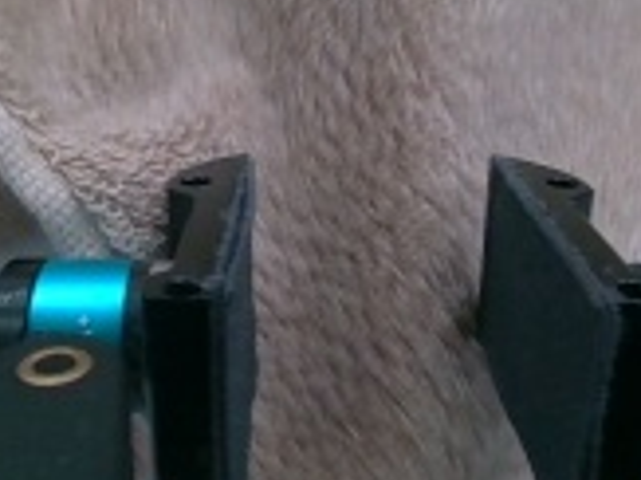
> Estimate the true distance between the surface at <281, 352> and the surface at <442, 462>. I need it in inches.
Best guess: 0.8 inches.
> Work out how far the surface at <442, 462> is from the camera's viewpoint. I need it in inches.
It's about 3.7 inches away.
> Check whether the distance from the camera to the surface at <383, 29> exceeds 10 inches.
No.
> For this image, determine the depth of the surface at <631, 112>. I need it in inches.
About 5.2 inches.
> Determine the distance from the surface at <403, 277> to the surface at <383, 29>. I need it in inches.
About 1.7 inches.
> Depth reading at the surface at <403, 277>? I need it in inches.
Roughly 4.0 inches from the viewpoint.
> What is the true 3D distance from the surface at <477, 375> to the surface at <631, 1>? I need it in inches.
approx 3.2 inches
